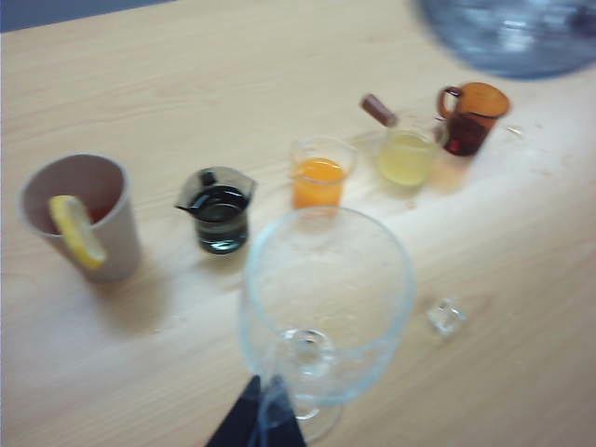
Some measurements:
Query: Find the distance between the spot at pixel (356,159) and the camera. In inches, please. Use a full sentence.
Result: The spot at pixel (356,159) lies at roughly 18.5 in from the camera.
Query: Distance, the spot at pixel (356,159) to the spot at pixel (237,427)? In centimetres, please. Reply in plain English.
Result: Straight-line distance, the spot at pixel (356,159) to the spot at pixel (237,427): 41.0 cm.
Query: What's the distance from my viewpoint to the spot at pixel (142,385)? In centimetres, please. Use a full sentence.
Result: The spot at pixel (142,385) lies at roughly 32.0 cm from the camera.
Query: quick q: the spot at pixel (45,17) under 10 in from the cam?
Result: nope
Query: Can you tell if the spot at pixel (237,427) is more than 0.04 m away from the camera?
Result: yep
